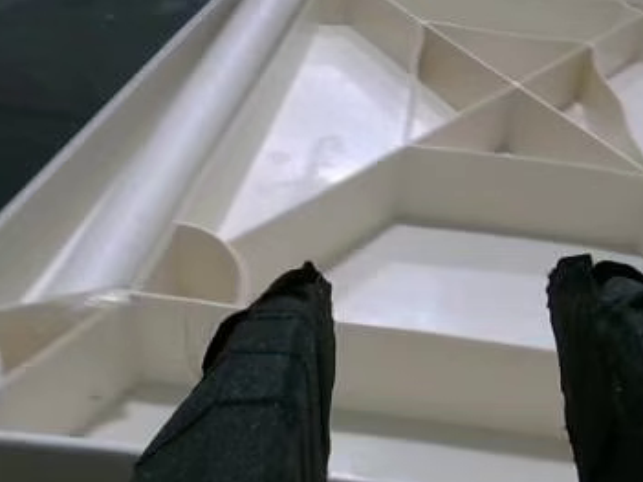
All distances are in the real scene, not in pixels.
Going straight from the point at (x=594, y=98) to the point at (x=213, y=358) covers 30.2cm.
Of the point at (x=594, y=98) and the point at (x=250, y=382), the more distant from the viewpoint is the point at (x=594, y=98).
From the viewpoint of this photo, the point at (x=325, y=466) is 8.6cm away.
